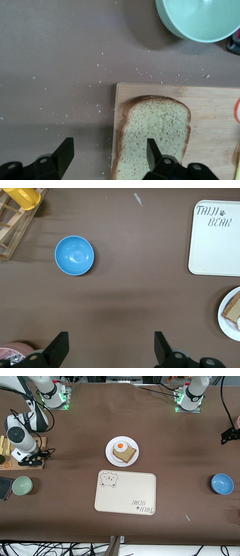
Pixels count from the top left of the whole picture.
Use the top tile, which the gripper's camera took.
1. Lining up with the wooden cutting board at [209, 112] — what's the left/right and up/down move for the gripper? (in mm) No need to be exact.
158 right, then 15 up
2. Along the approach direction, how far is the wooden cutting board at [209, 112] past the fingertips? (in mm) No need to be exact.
74
